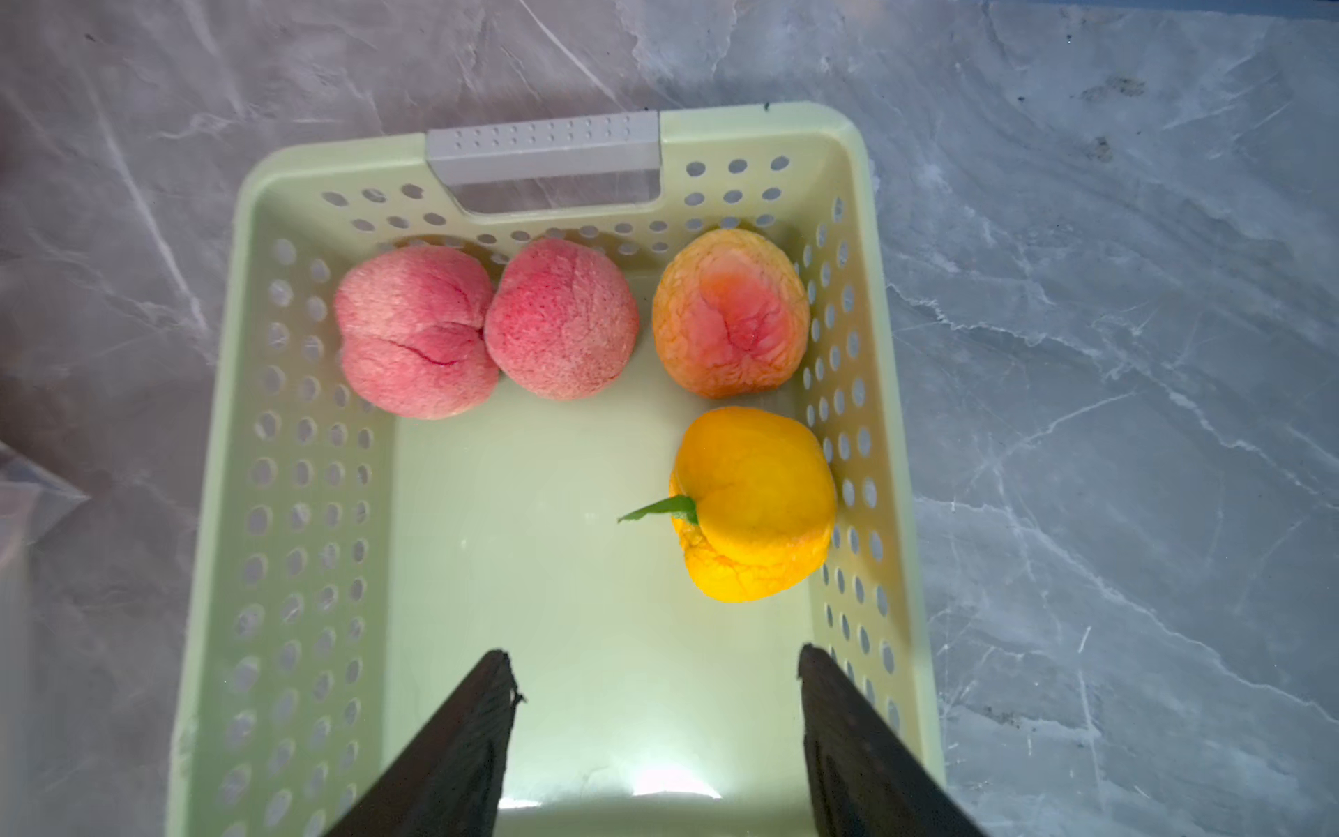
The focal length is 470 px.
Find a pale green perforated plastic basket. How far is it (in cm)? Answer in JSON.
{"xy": [310, 507], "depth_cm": 17.8}
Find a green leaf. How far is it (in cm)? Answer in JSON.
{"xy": [676, 507], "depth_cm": 16.1}
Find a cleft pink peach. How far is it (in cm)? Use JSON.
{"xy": [418, 342], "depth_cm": 17.5}
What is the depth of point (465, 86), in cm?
25.9
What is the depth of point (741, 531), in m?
0.157
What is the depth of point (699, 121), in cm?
15.5
